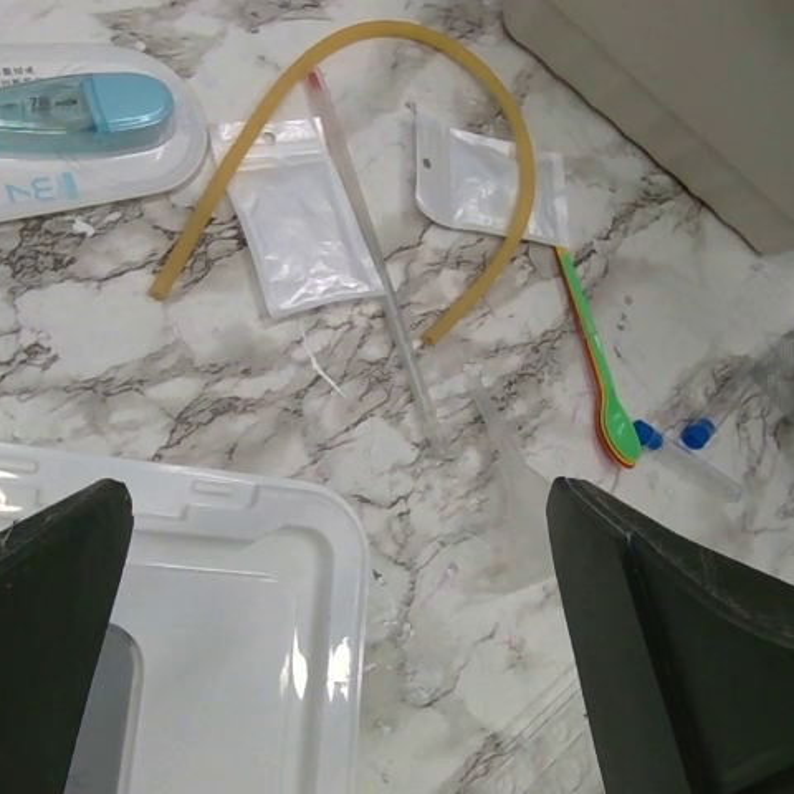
Input: To nest the white lid located at [217, 579] onto the thin green stick located at [597, 351], which horizontal direction must the white lid located at [217, 579] move as the camera sees it: right or left?
Output: right
Input: Turn the photo upside down with a half-turn. Is the thin green stick located at [597, 351] then to the left or right of the white lid located at [217, 579]?
Output: left
